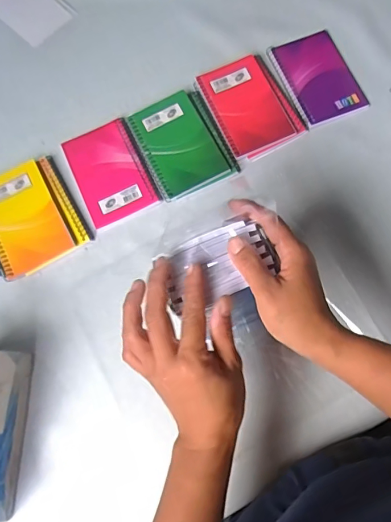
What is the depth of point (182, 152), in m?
0.537
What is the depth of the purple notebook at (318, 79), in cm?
56.3
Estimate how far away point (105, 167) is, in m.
0.532
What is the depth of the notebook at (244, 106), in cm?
54.9
